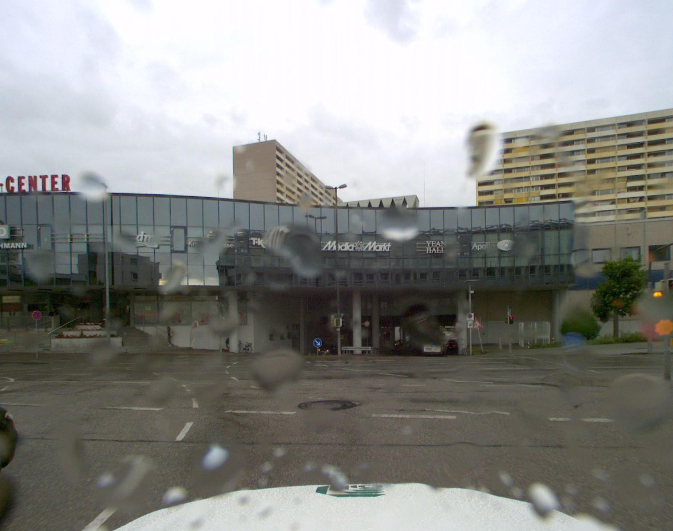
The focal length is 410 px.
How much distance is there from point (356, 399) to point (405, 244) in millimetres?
28915

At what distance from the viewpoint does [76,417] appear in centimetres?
752

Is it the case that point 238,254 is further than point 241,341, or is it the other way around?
point 241,341

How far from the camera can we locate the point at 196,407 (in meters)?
8.39

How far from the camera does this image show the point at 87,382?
13.7 m

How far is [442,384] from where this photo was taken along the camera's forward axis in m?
10.9

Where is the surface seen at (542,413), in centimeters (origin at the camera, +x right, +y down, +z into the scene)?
(362, 255, 686)

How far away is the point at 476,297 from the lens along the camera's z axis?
1710 inches

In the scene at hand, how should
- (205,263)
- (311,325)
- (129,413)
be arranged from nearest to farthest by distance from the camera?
(129,413)
(205,263)
(311,325)

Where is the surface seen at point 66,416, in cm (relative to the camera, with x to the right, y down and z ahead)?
(-520, 288, 768)

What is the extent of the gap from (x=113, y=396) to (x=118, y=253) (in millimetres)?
24353

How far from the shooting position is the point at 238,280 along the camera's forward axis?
33388 millimetres

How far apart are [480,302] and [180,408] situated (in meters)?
39.7

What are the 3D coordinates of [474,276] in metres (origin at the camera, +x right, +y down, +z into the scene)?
(11.33, 0.98, 33.69)

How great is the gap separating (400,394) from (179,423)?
4.87 meters

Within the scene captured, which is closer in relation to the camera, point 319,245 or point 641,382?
point 641,382

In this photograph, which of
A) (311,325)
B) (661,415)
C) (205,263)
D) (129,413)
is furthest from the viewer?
(311,325)

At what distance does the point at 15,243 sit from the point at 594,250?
50.0 m

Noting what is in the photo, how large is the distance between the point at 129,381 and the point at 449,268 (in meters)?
28.5

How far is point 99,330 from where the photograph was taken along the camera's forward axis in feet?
105

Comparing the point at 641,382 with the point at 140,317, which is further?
the point at 140,317

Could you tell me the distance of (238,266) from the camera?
33.7 metres

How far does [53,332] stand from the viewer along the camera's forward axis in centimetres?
3393
